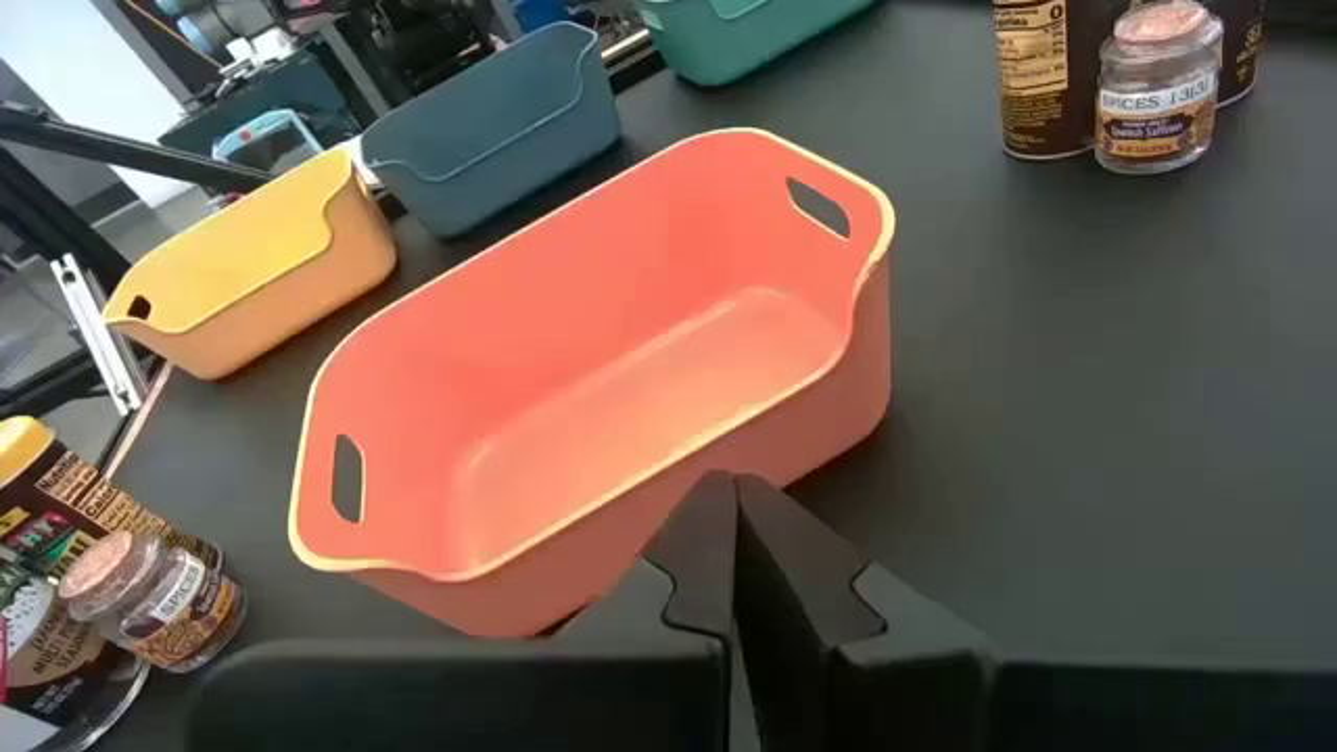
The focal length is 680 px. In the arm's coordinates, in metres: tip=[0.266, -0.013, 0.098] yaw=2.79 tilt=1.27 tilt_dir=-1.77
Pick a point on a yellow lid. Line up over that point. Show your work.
Yellow lid: at (26, 437)
Going straight down, the gripper lands at: (892, 744)
Gap right in the picture ≈ -0.297 m
Gap up in the picture ≈ 0.122 m
Picture right, in the arm's axes = (cos(yaw), sin(yaw)) = (cos(2.79), sin(2.79)) = (-0.939, 0.344)
Picture up, in the arm's axes = (-sin(yaw), cos(yaw)) = (-0.344, -0.939)
Move = gap right × picture right + gap up × picture up = -0.297 × (-0.939, 0.344) + 0.122 × (-0.344, -0.939) = (0.237, -0.217) m
Goal = tip + move = (0.266, -0.013) + (0.237, -0.217) = (0.503, -0.230) m
Length of the move = √(0.237² + (-0.217)²) = 0.321 m
Lined up before the move (within 0.02 m)? 0.321 ≥ 0.02, so no
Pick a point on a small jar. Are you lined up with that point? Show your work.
Small jar: at (1162, 44)
Going straight down, the gripper lands at: (892, 744)
Gap right in the picture ≈ 0.165 m
Gap up in the picture ≈ 0.204 m
Picture right, in the arm's axes = (cos(yaw), sin(yaw)) = (cos(2.79), sin(2.79)) = (-0.939, 0.344)
Picture up, in the arm's axes = (-sin(yaw), cos(yaw)) = (-0.344, -0.939)
Move = gap right × picture right + gap up × picture up = 0.165 × (-0.939, 0.344) + 0.204 × (-0.344, -0.939) = (-0.225, -0.135) m
Goal = tip + move = (0.266, -0.013) + (-0.225, -0.135) = (0.041, -0.148) m
Length of the move = √((-0.225)² + (-0.135)²) = 0.262 m
Lined up (within 0.02 m)? 0.262 ≥ 0.02, so no
